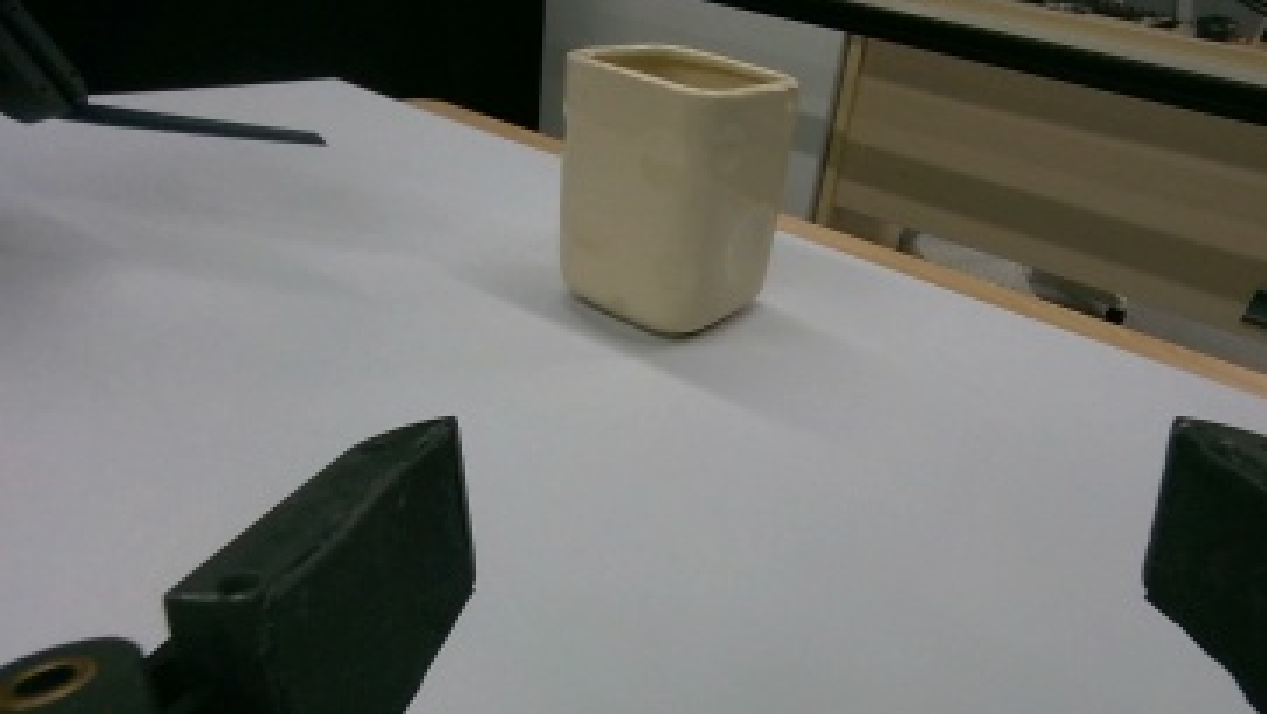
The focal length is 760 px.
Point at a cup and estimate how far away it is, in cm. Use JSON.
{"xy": [677, 187], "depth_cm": 29.5}
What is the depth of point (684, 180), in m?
0.293
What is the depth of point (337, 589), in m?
0.065
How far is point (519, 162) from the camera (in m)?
0.531
